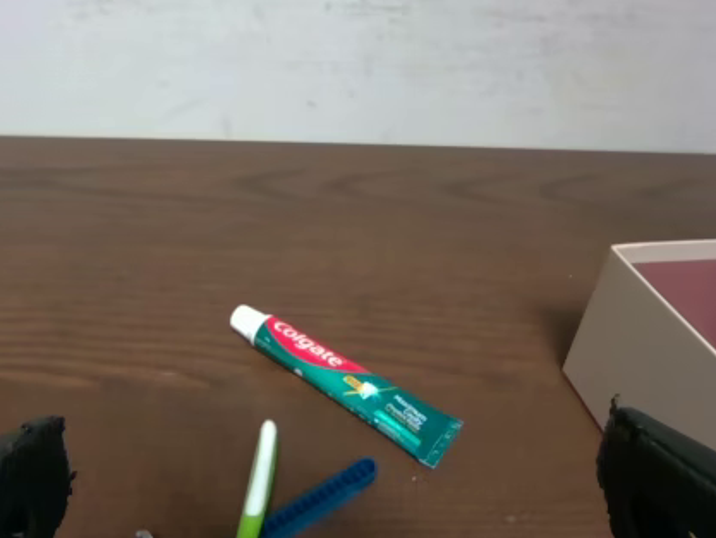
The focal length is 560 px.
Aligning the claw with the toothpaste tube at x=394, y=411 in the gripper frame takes 0.037 meters to the right and 0.133 meters down.
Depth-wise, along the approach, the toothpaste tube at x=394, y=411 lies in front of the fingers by 0.151 meters.
